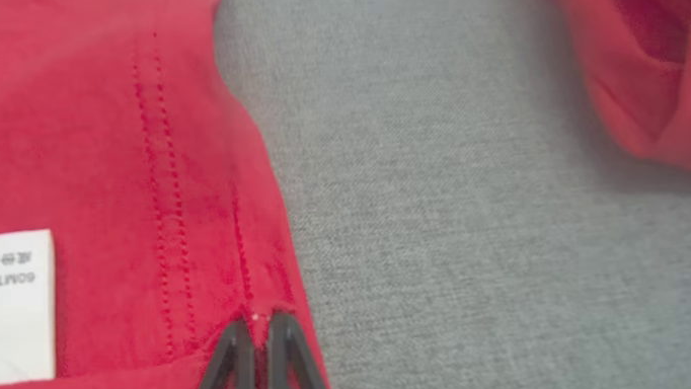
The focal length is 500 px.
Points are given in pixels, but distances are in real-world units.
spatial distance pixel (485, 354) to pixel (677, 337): 4.4 centimetres
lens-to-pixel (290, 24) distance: 17.0 centimetres
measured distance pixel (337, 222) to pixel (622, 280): 6.6 centimetres
